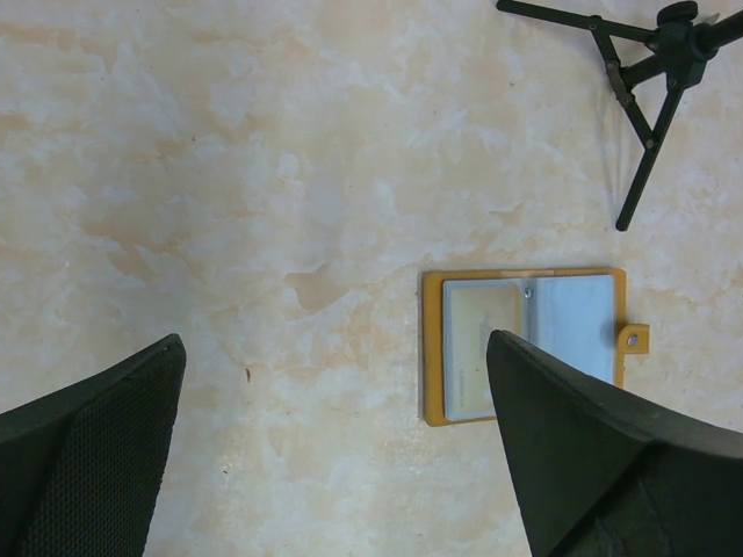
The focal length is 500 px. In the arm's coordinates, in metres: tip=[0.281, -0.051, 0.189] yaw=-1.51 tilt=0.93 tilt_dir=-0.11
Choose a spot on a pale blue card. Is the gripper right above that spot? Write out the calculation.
Pale blue card: at (575, 325)
Where the gripper would land: (275, 319)
Offset right in the image ≈ 0.213 m
Offset up in the image ≈ -0.005 m
Image right, in the arm's axes = (cos(yaw), sin(yaw)) = (cos(-1.51), sin(-1.51)) = (0.061, -0.998)
Image up, in the arm's axes = (-sin(yaw), cos(yaw)) = (0.998, 0.061)
Move = offset right · image right + offset up · image up = 0.213 · (0.061, -0.998) + (-0.005) · (0.998, 0.061) = (0.008, -0.213) m
Goal = tip + move = (0.281, -0.051) + (0.008, -0.213) = (0.289, -0.264) m
Distance to move = √(0.008² + (-0.213)²) = 0.213 m
Lined up (within 0.02 m)? 0.213 ≥ 0.02, so no
